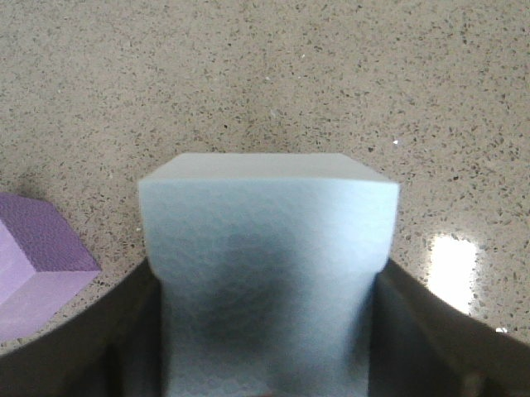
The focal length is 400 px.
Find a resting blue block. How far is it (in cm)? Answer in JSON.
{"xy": [269, 244], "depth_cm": 9.2}
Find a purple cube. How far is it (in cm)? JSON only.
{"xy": [46, 265], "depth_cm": 21.3}
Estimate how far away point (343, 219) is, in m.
0.092
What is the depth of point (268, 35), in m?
0.276
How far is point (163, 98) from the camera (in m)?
0.278
